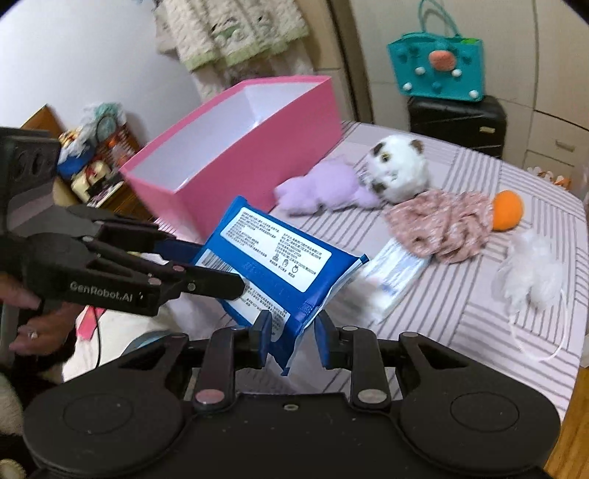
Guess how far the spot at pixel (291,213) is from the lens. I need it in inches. 12.8 in
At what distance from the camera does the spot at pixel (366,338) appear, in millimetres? 91 mm
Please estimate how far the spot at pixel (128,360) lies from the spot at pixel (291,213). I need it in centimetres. 27.3 cm
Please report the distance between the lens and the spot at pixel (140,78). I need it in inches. 42.6 in
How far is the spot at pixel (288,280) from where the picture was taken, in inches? 6.3 in
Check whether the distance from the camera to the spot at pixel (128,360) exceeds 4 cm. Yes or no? yes
